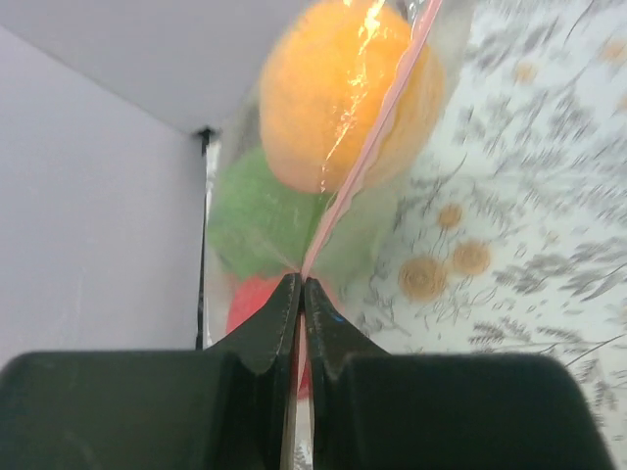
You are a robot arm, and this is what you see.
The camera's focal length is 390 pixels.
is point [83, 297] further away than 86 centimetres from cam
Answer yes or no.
No.
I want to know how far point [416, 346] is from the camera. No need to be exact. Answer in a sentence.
Point [416, 346] has a depth from the camera of 30 centimetres.
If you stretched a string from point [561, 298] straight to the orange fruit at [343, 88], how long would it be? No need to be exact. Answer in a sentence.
The distance of point [561, 298] from the orange fruit at [343, 88] is about 22 centimetres.
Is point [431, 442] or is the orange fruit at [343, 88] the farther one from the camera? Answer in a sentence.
Between the orange fruit at [343, 88] and point [431, 442], the one that lies farther from the camera is the orange fruit at [343, 88].
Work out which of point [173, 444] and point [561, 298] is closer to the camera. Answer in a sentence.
From the camera's viewpoint, the closer of point [173, 444] and point [561, 298] is point [173, 444].
